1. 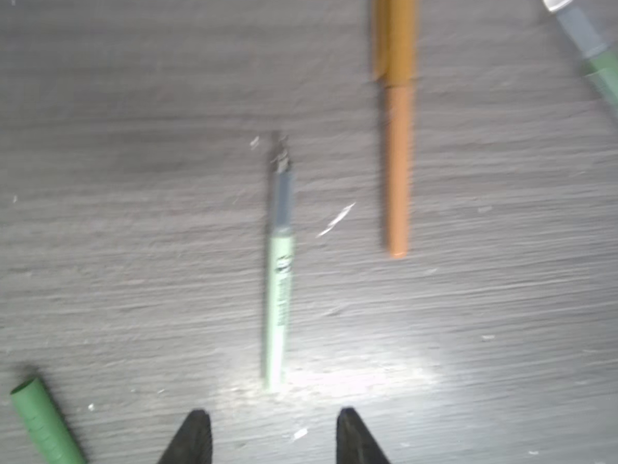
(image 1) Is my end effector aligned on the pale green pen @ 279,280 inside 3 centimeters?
Yes
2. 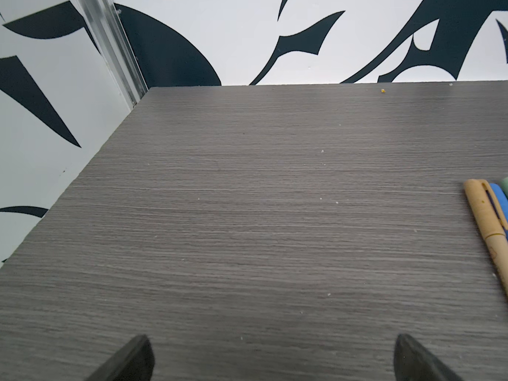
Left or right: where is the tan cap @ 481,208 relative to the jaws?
Right
